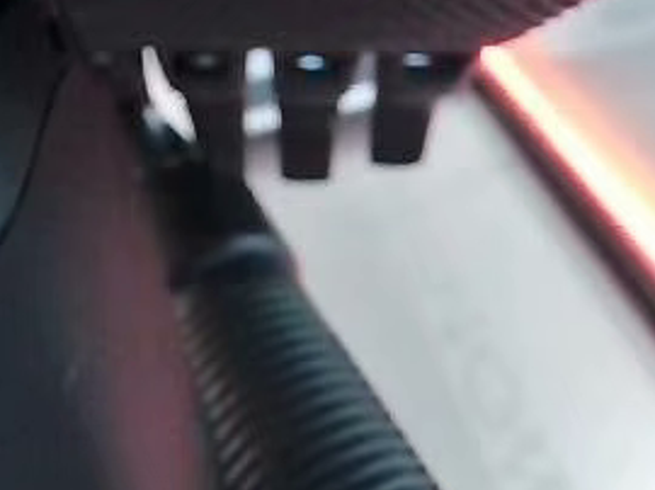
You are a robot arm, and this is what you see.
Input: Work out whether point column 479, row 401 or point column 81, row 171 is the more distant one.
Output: point column 479, row 401
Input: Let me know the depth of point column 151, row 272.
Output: 0.077 m
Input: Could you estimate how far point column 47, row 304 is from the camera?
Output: 0.064 m
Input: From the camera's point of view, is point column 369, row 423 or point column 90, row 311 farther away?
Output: point column 369, row 423
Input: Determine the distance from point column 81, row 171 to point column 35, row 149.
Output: 0.006 m
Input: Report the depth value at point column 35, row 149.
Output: 0.062 m
